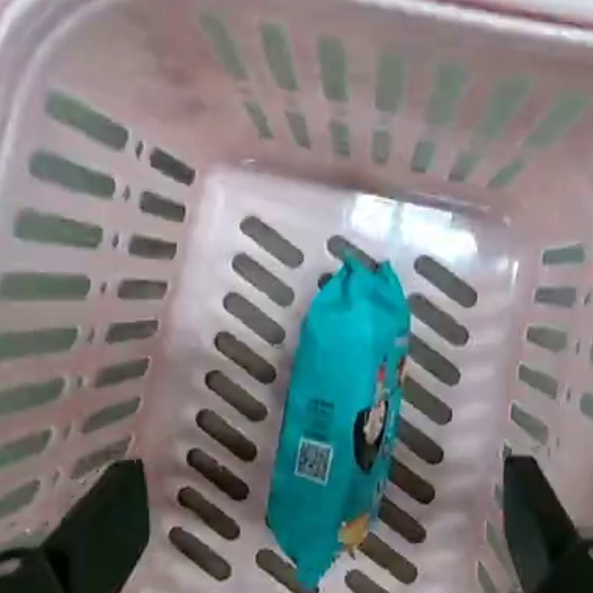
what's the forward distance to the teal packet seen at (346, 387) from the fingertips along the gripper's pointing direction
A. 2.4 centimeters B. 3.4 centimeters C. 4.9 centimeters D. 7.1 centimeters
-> D
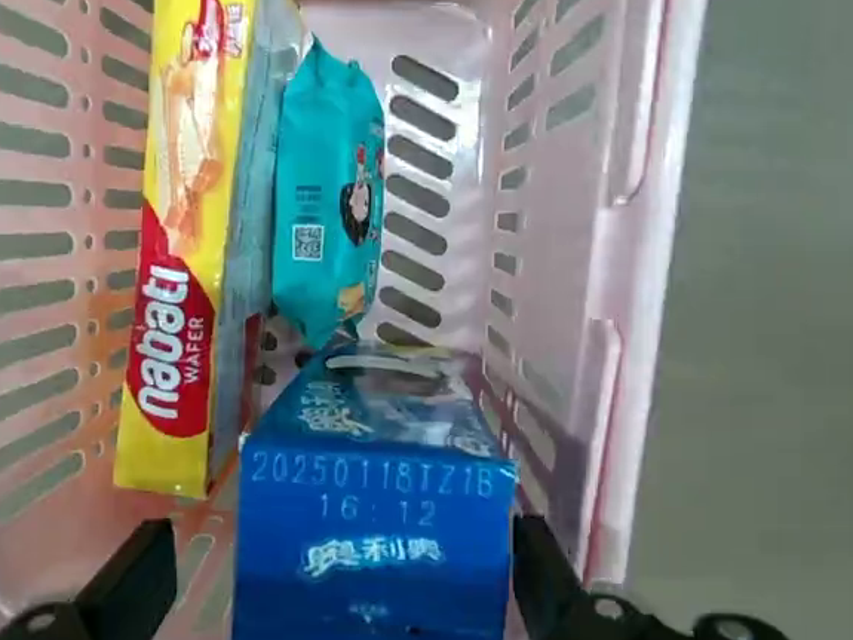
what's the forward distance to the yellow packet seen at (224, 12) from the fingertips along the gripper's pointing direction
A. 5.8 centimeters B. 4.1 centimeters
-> B
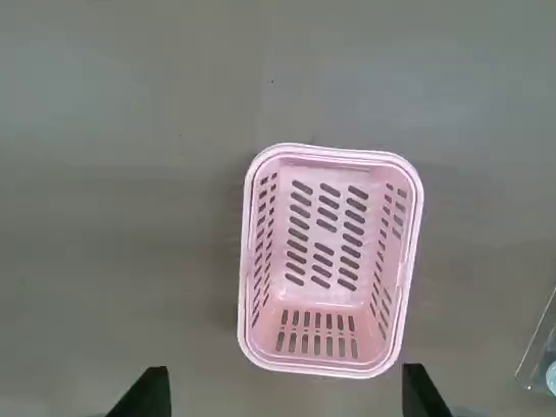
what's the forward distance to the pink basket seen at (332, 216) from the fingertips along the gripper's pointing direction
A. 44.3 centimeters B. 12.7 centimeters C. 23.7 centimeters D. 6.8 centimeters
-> A
